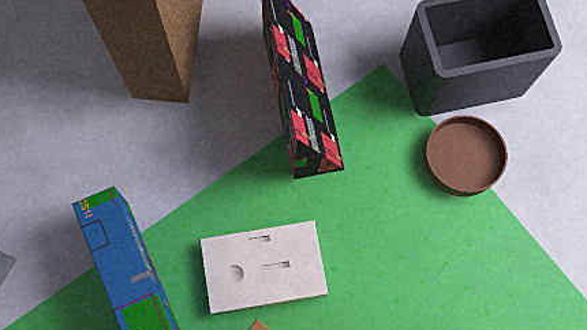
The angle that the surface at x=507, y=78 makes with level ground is 90°.
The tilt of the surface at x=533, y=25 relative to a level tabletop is 90°.
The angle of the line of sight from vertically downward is 18°.
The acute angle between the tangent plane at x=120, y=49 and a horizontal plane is 90°.
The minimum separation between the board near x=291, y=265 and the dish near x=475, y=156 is 11 cm.
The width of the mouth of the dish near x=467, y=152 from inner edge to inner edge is 7 cm.
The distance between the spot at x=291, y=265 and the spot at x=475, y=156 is 19 cm.
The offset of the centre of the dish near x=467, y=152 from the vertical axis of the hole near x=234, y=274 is 22 cm.
